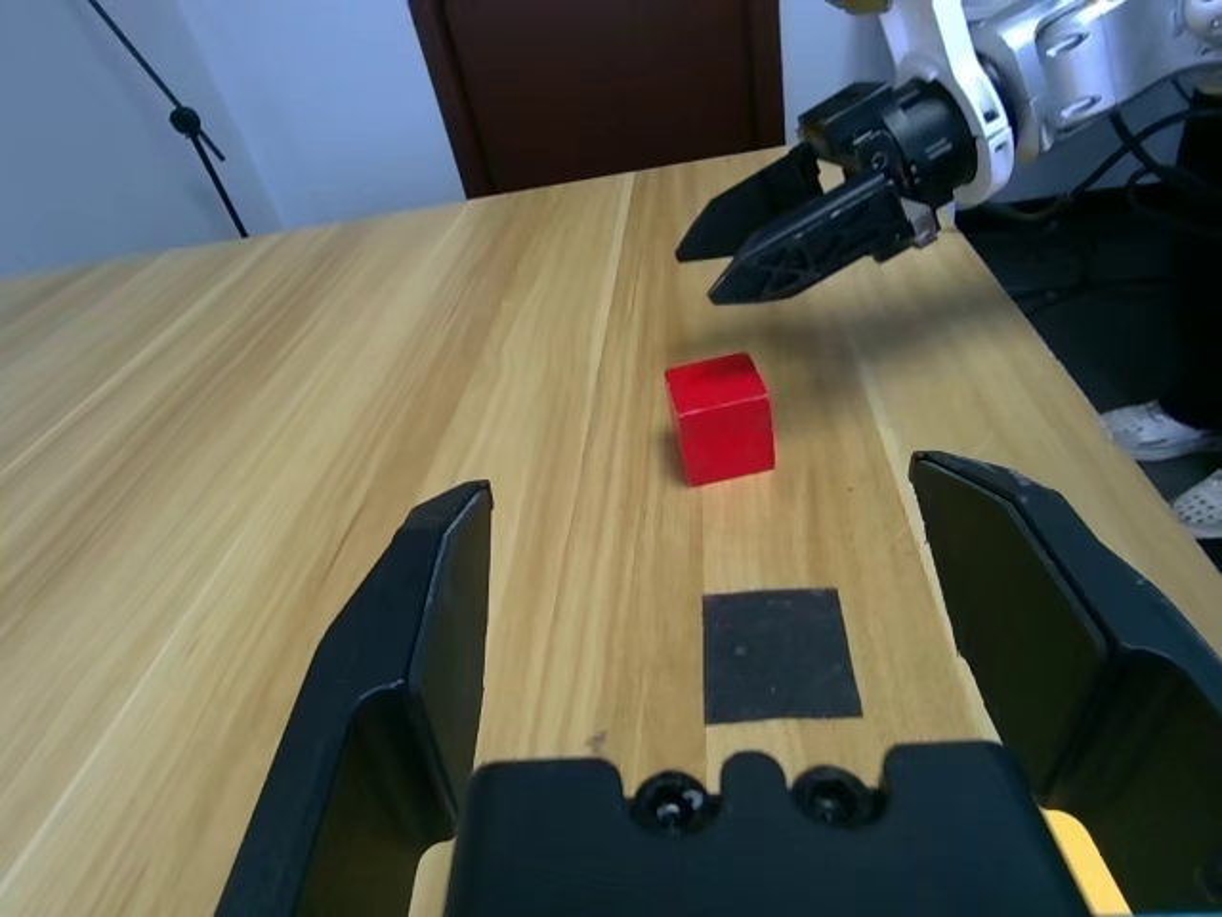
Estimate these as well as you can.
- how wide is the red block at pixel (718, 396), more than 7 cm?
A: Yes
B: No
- B
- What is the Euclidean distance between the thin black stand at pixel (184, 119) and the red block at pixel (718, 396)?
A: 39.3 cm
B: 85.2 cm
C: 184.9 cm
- C
